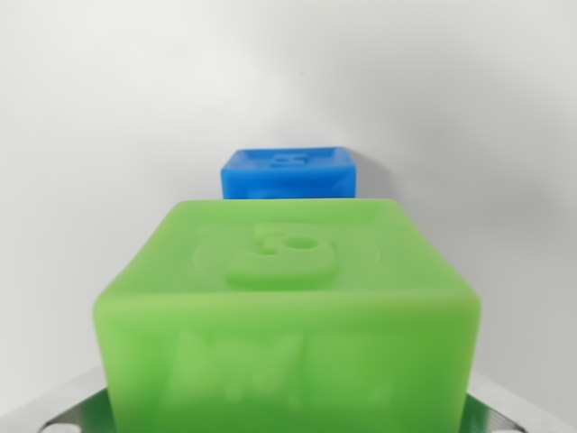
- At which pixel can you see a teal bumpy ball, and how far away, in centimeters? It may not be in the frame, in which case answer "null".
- null
- What is the depth value of the surface at 511,165?
- About 22.9 centimeters.
- Range to the smaller-looking blue cube? It may not be in the frame, in which case answer "null".
- About 18.1 centimeters.
